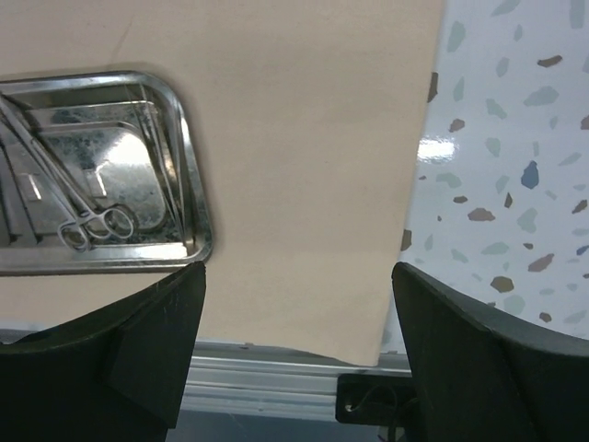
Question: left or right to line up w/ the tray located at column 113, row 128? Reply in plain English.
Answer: To reach the tray located at column 113, row 128, the hand has to go left.

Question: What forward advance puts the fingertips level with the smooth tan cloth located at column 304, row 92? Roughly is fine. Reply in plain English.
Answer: The forward distance from the fingertips along the tool axis to the smooth tan cloth located at column 304, row 92 is 6 in.

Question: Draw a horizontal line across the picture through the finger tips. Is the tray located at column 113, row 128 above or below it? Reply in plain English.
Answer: In the picture, the tray located at column 113, row 128 is above the finger tips.

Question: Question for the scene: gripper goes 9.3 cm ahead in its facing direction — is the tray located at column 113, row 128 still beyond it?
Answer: yes

